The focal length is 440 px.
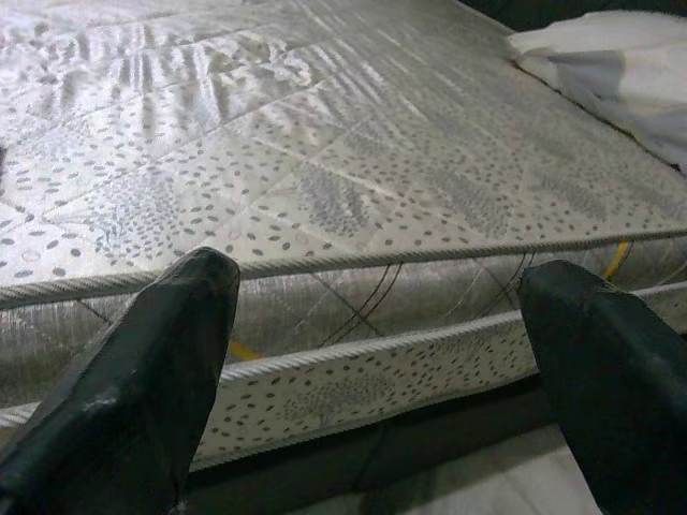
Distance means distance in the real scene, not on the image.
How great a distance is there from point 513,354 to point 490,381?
4.9cm

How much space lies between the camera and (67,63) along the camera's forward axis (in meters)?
0.473

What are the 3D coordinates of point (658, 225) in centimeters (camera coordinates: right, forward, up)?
(35.8, 50.4, 3.1)

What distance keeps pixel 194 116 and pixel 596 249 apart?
1.397 ft

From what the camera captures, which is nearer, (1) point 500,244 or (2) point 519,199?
(1) point 500,244

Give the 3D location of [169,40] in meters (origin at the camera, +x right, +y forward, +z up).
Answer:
(-0.244, 0.593, 0.291)

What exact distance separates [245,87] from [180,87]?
0.247ft

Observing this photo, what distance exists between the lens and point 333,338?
1.081ft

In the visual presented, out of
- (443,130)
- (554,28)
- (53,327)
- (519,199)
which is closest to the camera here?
(53,327)

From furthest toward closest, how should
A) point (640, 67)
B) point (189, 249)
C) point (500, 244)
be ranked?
point (640, 67), point (500, 244), point (189, 249)

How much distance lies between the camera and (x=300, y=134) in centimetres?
46.1

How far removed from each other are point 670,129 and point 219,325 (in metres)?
0.838

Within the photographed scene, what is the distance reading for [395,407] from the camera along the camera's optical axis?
1.440ft

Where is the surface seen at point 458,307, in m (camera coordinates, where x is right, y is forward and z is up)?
(0.094, 0.371, -0.046)

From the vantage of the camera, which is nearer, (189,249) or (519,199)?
(189,249)

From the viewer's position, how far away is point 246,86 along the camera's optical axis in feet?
1.730

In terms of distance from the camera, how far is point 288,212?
351 millimetres

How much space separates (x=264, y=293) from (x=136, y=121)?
0.784ft

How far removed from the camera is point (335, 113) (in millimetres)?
524

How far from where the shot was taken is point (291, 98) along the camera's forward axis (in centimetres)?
52.9

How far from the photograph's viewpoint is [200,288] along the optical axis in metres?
0.078

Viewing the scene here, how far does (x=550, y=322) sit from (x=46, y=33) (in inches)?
25.74
